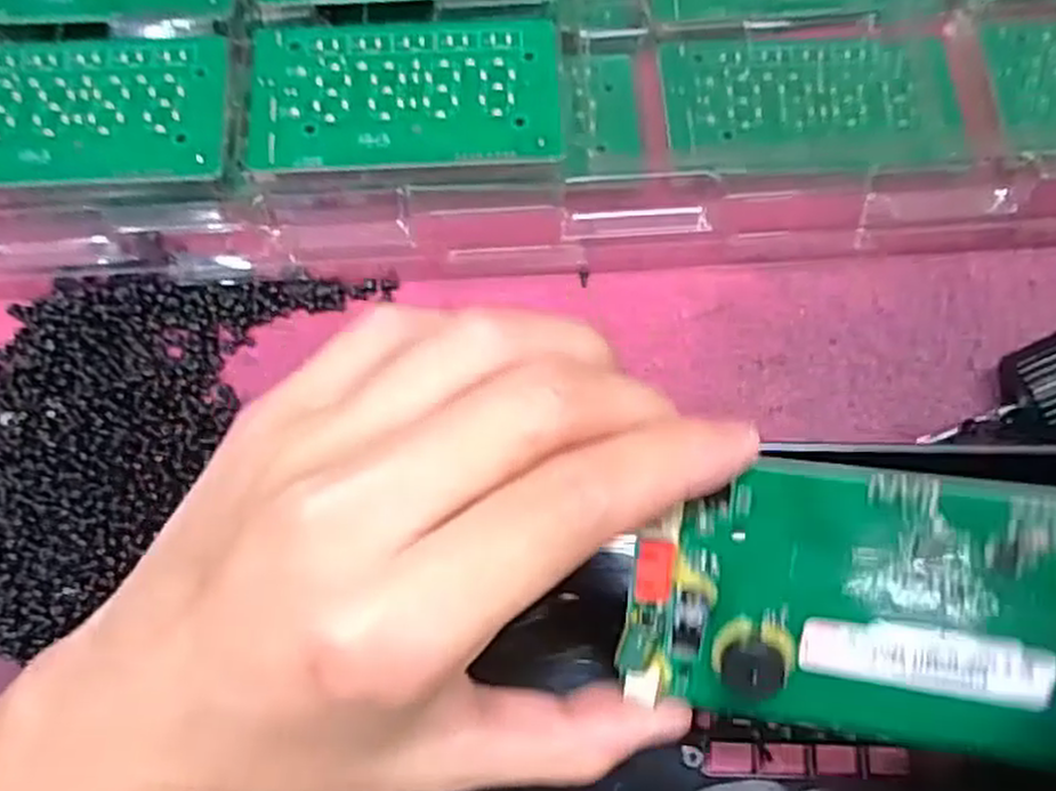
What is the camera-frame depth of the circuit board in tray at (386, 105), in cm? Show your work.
Opposite edges: (250, 101), (560, 87)
Real span parallel to the image plane ≈ 10.8 cm
Span in pixels = sqrt((560 - 250)^2 + (101 - 87)^2) = 310 px
Focal length ≈ 820 px
Depth = focal length * real span / span in pixels = 820 * 10.8 / 310 = 28.6 cm
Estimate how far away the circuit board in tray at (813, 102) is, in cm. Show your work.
Opposite edges: (664, 102), (957, 104)
Real span parallel to the image plane ≈ 10.5 cm
Span in pixels = sqrt((957 - 664)^2 + (104 - 102)^2) = 293 px
Depth = focal length * real span / span in pixels = 820 * 10.5 / 293 = 29.4 cm
